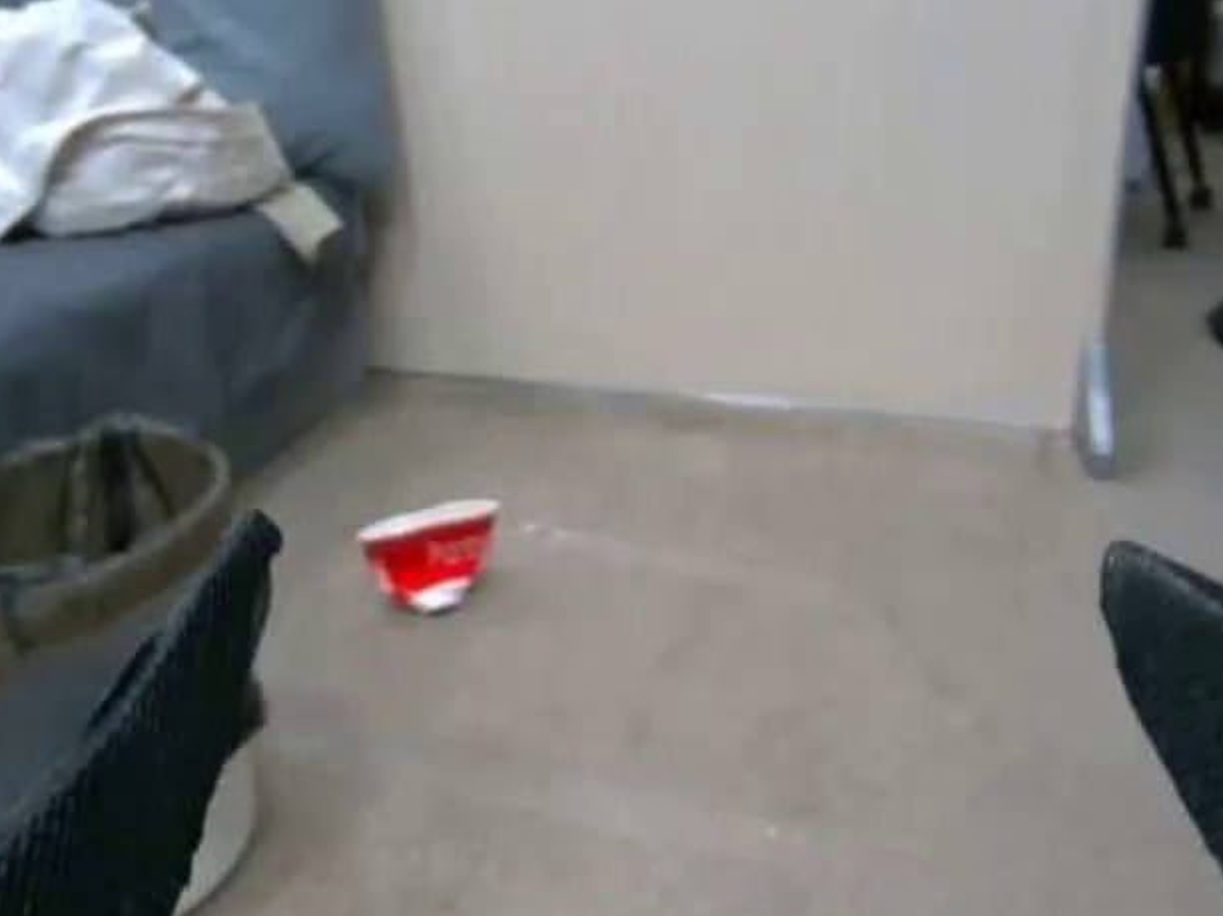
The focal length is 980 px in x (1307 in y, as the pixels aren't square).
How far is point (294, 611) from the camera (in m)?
1.143
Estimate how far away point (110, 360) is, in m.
1.127
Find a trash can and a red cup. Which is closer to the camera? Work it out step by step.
Trash can: pixel (66, 591), depth ≈ 64.4 cm
Red cup: pixel (429, 555), depth ≈ 112.3 cm
Depths: 64.4 < 112.3
Closer to the camera: trash can
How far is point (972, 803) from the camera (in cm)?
85.6
